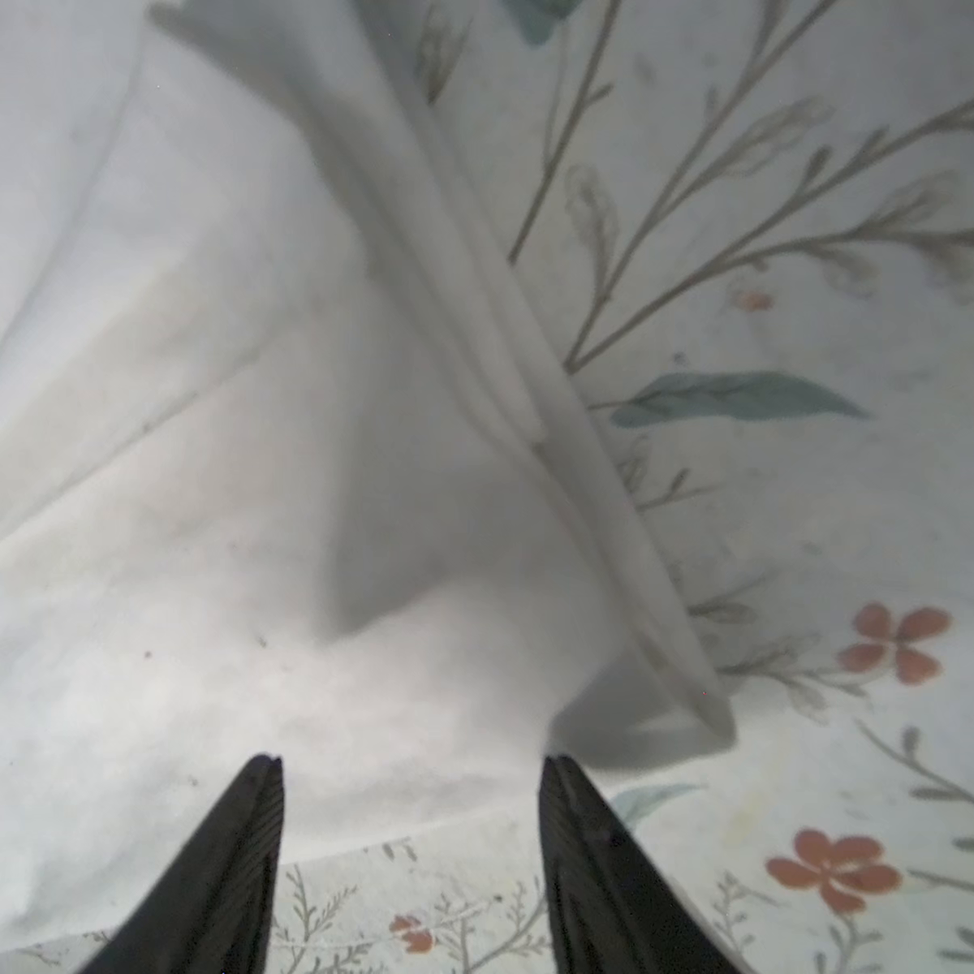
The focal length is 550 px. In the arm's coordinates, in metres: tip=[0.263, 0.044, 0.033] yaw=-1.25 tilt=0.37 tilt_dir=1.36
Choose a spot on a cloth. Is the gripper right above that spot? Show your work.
Cloth: at (135, 464)
Where the gripper would land: (442, 699)
Error right in the image ≈ -0.064 m
Error up in the image ≈ 0.045 m
Image right, in the arm's axes = (cos(yaw), sin(yaw)) = (cos(-1.25), sin(-1.25)) = (0.315, -0.949)
Image up, in the arm's axes = (-sin(yaw), cos(yaw)) = (0.949, 0.315)
Move = error right × image right + error up × image up = -0.064 × (0.315, -0.949) + 0.045 × (0.949, 0.315) = (0.023, 0.075) m
Target = tip + move = (0.263, 0.044) + (0.023, 0.075) = (0.286, 0.119) m
Distance to move = √(0.023² + 0.075²) = 0.078 m
Lined up (within 0.02 m)? 0.078 ≥ 0.02, so no
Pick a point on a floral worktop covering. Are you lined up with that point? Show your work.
Floral worktop covering: at (859, 225)
Where the gripper would land: (442, 699)
Error right in the image ≈ 0.057 m
Error up in the image ≈ 0.084 m
Image right, in the arm's axes = (cos(yaw), sin(yaw)) = (cos(-1.25), sin(-1.25)) = (0.315, -0.949)
Image up, in the arm's axes = (-sin(yaw), cos(yaw)) = (0.949, 0.315)
Move = error right × image right + error up × image up = 0.057 × (0.315, -0.949) + 0.084 × (0.949, 0.315) = (0.098, -0.028) m
Target = tip + move = (0.263, 0.044) + (0.098, -0.028) = (0.361, 0.016) m
Distance to move = √(0.098² + (-0.028)²) = 0.102 m
Lined up (within 0.02 m)? 0.102 ≥ 0.02, so no
